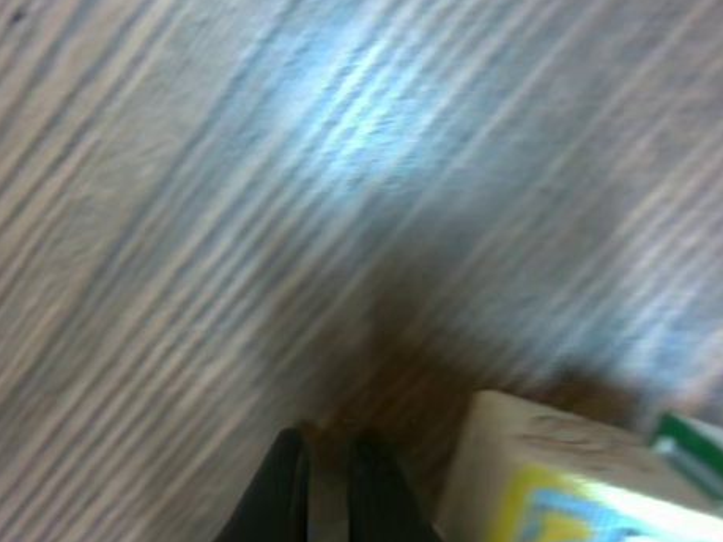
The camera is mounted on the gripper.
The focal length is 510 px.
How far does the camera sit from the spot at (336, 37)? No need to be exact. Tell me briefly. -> Looks like 0.09 metres.
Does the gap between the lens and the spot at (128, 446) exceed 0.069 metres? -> yep
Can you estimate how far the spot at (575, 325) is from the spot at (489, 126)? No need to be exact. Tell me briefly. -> Looks like 0.04 metres.
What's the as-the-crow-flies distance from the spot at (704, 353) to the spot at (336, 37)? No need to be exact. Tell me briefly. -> About 0.09 metres.
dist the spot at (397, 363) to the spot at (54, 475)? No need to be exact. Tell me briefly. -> About 0.08 metres apart.
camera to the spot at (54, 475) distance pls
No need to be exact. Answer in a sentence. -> That's 0.11 metres.
